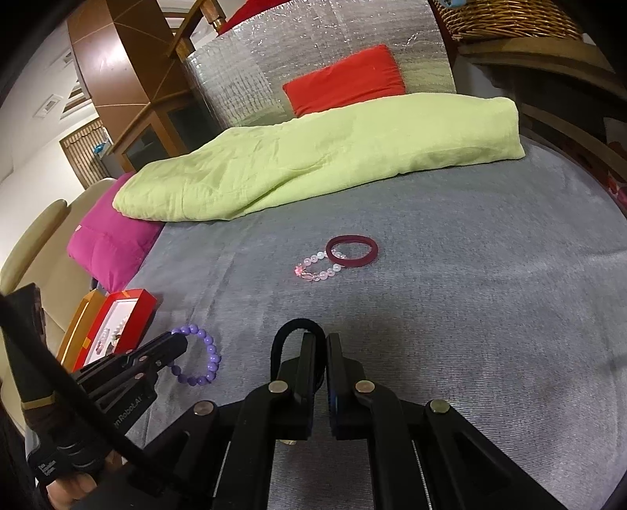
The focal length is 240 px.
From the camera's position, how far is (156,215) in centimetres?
44.7

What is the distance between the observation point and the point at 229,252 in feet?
1.12

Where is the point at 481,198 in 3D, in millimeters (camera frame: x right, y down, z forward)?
(196, -93, 229)

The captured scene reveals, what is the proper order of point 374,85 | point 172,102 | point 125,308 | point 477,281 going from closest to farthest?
1. point 477,281
2. point 125,308
3. point 374,85
4. point 172,102

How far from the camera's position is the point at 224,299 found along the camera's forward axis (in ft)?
0.89

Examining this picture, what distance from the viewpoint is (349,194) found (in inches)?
12.88

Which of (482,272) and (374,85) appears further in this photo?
(374,85)

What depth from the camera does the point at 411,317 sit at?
0.561 ft

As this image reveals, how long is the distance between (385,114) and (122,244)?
2.150 ft

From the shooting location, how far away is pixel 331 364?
91 mm

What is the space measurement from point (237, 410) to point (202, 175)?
1.581ft

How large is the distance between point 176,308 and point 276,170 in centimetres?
26.9

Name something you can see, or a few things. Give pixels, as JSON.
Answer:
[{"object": "black hair tie", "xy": [291, 329]}]

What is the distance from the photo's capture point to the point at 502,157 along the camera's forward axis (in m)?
0.26

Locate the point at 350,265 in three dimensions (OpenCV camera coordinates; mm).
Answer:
(30, -10, 223)

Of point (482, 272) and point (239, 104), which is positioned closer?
point (482, 272)

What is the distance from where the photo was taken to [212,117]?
821mm

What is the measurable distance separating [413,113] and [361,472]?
428mm
